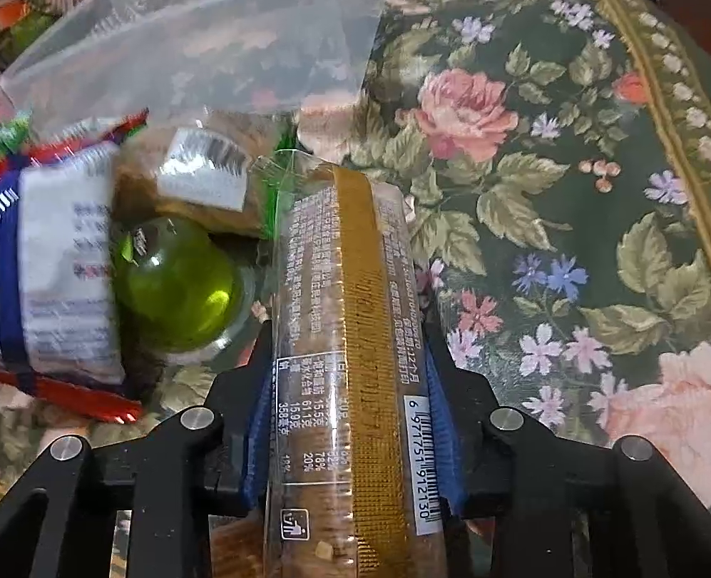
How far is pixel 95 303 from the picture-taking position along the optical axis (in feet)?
0.424

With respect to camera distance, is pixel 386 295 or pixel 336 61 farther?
pixel 336 61

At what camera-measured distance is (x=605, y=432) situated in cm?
11.1

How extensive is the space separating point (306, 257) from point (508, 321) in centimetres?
6.9

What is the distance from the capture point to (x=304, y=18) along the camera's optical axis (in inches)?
6.33

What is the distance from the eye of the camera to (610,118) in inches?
6.57

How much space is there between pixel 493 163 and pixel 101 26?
1.118 feet

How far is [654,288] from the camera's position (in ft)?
0.413

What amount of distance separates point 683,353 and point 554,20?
0.180 metres

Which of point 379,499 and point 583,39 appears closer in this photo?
point 379,499

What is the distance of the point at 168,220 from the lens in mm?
155

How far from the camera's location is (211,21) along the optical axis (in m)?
0.164

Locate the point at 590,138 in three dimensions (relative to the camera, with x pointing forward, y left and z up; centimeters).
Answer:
(16.6, -10.4, 6.3)

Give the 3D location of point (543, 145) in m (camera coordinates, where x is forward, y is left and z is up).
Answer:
(0.170, -0.081, 0.059)

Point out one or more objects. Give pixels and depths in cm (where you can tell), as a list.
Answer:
- floral cloth (574, 185): 15.7 cm
- clear-wrapped brown biscuit pack (353, 270)
- green jelly cup (178, 285): 15.1 cm

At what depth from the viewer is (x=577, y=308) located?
133mm

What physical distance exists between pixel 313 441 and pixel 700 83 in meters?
0.235

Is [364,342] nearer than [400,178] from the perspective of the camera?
Yes
